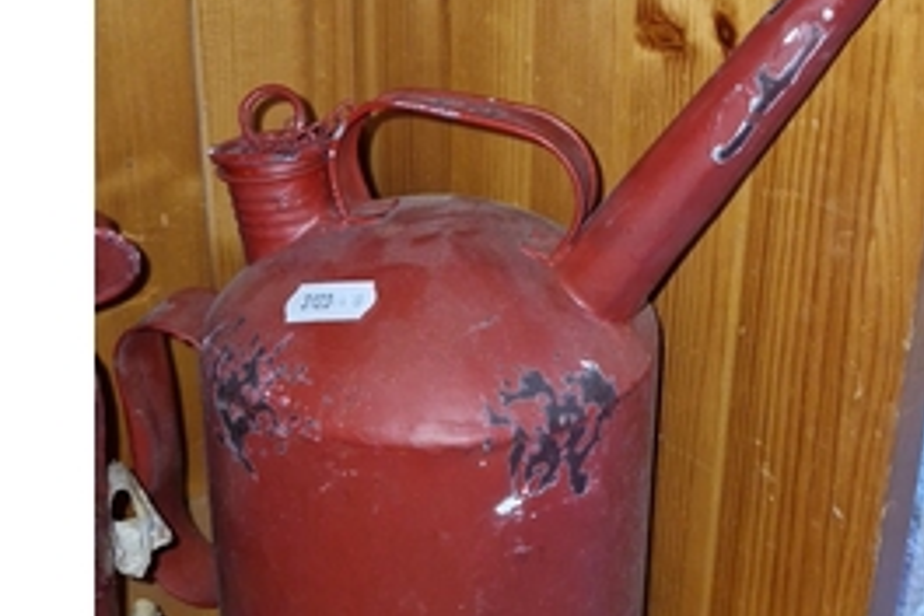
The oil can handle @ [166, 439] is approximately 0.020 metres in width.
At its longest, the oil can handle @ [166, 439] measures roughly 0.106 metres.
Weighing the red oil can @ [463, 428] against the oil can handle @ [166, 439] for camera distance, the nearer is the red oil can.
The scene depth at the long metal spout @ [785, 68] is 0.587 metres.
